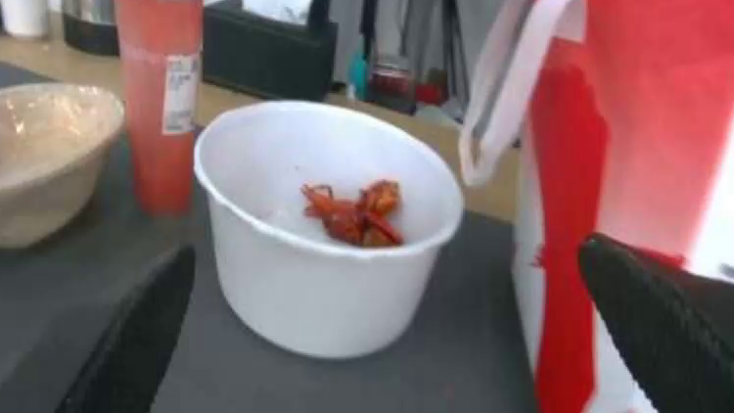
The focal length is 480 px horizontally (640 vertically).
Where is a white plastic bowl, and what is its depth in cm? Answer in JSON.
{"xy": [324, 297], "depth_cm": 34.7}
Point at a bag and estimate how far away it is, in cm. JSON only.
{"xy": [660, 83], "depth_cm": 24.7}
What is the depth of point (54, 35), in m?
0.842
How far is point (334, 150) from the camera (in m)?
0.535
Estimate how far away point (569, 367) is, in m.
0.312
